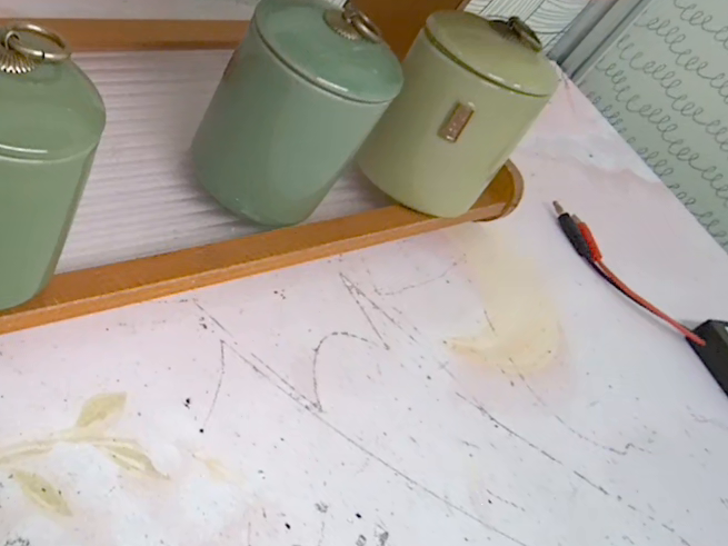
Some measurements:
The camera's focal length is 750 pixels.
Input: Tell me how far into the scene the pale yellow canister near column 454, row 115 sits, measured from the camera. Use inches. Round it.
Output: 18 in
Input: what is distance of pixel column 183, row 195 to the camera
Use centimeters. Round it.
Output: 41 cm
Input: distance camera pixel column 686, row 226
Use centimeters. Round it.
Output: 78 cm
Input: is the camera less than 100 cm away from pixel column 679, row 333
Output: yes
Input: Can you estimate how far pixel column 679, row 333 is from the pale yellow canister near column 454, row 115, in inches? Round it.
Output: 11 in
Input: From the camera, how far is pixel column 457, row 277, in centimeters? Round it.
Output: 52 cm
